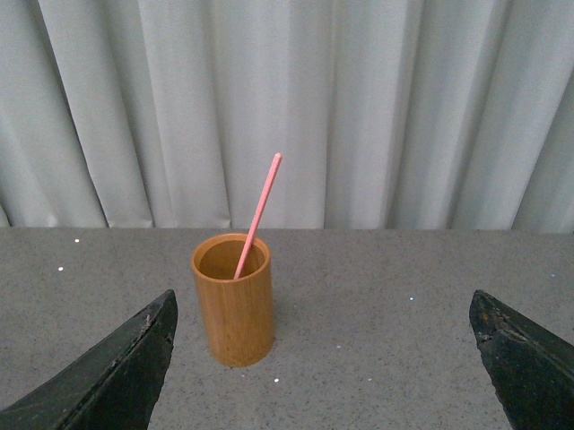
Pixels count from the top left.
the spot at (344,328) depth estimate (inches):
17.7
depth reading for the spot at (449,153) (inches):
23.2
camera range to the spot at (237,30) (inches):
19.6
